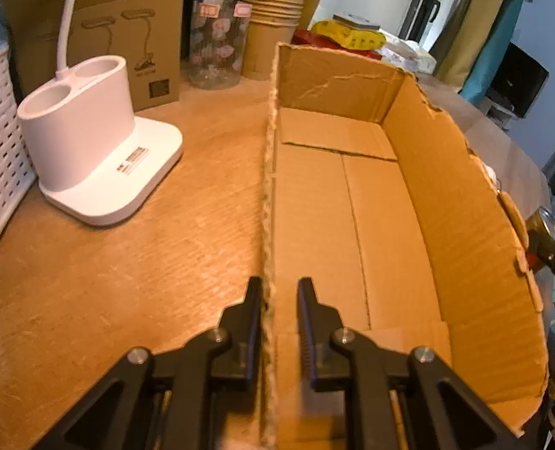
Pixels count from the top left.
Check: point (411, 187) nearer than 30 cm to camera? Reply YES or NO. YES
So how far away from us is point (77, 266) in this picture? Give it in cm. 11.8 cm
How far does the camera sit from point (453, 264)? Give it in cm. 13.5 cm
